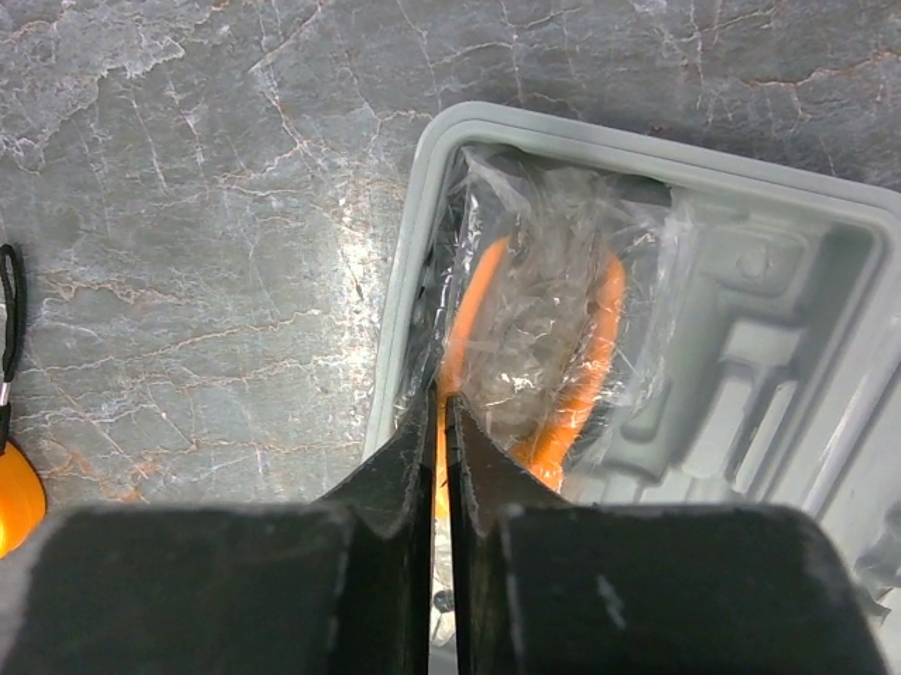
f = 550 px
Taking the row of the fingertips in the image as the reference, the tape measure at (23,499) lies below it.
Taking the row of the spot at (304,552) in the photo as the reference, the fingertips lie above it.
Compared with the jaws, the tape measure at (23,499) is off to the left.
